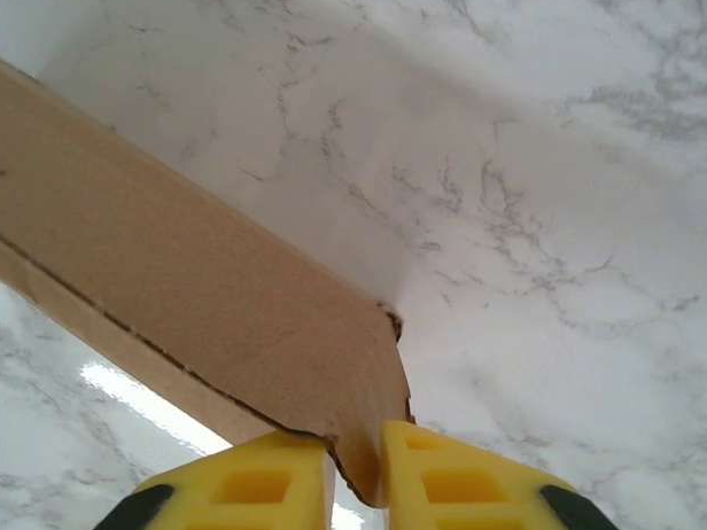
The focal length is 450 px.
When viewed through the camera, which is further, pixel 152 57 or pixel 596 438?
pixel 152 57

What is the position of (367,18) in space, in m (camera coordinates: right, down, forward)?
(0.009, -0.157, 0.287)

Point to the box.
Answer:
[160, 275]

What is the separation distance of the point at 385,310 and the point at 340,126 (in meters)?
0.12

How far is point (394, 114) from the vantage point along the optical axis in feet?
0.93

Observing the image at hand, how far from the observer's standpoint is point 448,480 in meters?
0.07

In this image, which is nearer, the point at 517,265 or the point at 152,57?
the point at 517,265

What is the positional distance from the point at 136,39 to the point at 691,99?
1.159 ft

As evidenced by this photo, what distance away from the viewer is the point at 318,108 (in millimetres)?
287

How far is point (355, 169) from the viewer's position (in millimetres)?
283

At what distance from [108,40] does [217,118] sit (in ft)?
0.31

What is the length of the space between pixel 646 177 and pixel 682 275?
62 millimetres

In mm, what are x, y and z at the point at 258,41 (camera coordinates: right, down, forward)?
(-61, -145, 292)

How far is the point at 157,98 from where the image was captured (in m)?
0.30

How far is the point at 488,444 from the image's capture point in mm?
267

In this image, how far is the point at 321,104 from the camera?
0.29 m

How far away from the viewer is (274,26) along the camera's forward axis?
29.2 centimetres

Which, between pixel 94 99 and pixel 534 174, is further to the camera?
pixel 94 99
